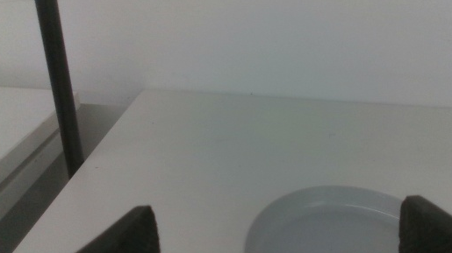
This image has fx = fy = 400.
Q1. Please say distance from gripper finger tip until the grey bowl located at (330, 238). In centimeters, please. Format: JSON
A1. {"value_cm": 25.2}

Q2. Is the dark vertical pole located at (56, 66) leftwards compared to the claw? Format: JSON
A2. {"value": true}

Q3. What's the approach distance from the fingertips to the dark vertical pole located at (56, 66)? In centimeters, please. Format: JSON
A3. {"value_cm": 28.9}

